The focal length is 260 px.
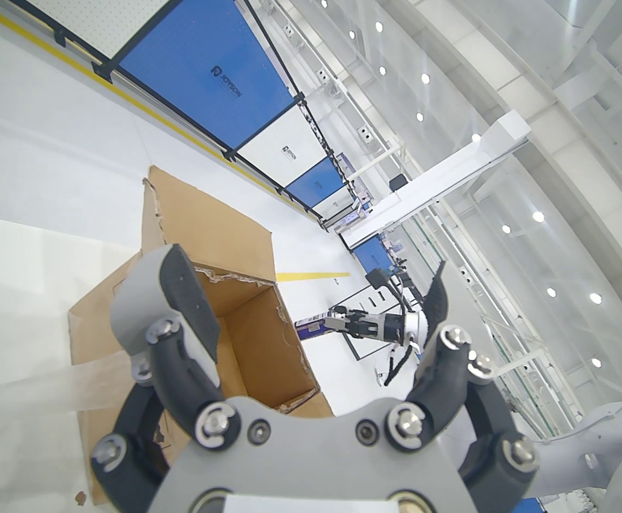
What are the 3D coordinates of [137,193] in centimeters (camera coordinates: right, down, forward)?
(-99.5, -35.8, 143.8)

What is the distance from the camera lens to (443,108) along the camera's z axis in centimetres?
553.4

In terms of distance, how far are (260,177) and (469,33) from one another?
16.440 ft

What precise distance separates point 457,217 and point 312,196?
441.7 cm

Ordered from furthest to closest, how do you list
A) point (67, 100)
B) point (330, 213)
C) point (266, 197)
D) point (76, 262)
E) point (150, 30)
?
point (330, 213) > point (266, 197) > point (150, 30) > point (67, 100) > point (76, 262)

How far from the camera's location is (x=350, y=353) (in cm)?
317.2

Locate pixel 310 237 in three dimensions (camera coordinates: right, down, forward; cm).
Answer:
(-0.2, -32.5, 443.0)

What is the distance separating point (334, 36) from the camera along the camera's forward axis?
21.881 ft

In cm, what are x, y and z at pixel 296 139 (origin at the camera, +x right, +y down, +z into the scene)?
(-17.9, -151.7, 328.7)

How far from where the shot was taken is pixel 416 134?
654.9 centimetres

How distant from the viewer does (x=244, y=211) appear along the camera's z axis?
2.625m

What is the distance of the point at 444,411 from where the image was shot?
0.206ft

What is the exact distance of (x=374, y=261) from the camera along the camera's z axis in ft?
21.122

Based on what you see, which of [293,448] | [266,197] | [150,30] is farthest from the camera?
[266,197]

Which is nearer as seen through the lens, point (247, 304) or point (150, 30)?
point (247, 304)

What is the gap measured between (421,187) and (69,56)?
5392 millimetres

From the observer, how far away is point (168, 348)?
0.077 metres

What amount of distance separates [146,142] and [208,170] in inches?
25.94

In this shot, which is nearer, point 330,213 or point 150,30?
point 150,30

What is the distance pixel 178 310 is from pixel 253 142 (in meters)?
3.268

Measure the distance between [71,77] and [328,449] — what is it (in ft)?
7.661

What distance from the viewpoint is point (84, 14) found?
1.431 m
